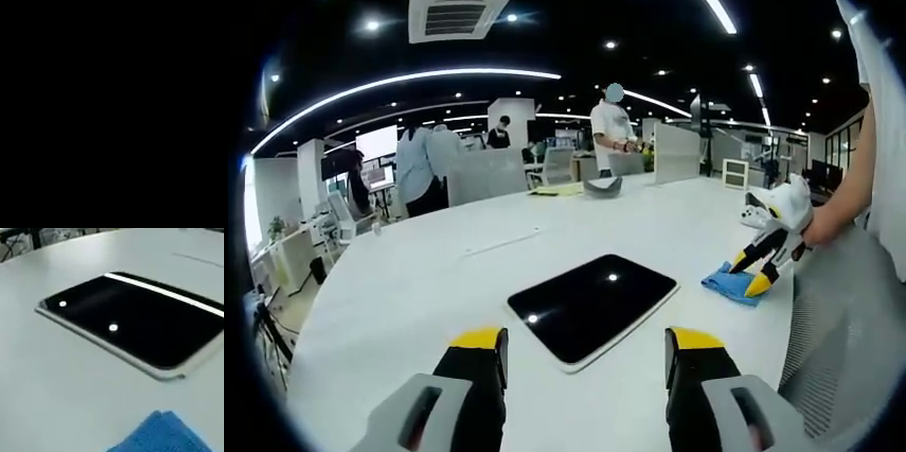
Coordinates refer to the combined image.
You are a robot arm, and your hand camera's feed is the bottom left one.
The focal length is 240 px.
**From the camera, how far is the surface at (73, 396)? Roughly is fine. Use a full sentence.**
The surface at (73, 396) appears at a camera distance of 184 millimeters.

**Find the distance between the surface at (147, 411) and the camera. Roughly is fine. Use a full sentence.**
The scene depth at the surface at (147, 411) is 164 millimeters.

**What's the z-distance of the surface at (46, 233) from the camera? Roughly is fine. Use a full sentence.**
The distance between the lens and the surface at (46, 233) is 2765 millimeters.

**Give me the direct distance from the surface at (24, 254) to the surface at (212, 409). Roughly is fine. Use a full sentence.**
The 3D distance between the surface at (24, 254) and the surface at (212, 409) comes to 775 millimeters.

**Order the surface at (57, 340) and the surface at (212, 409) by distance to the camera: which is closest? Use a full sentence.**
Depth-wise, of the surface at (57, 340) and the surface at (212, 409), the nearer is the surface at (212, 409).

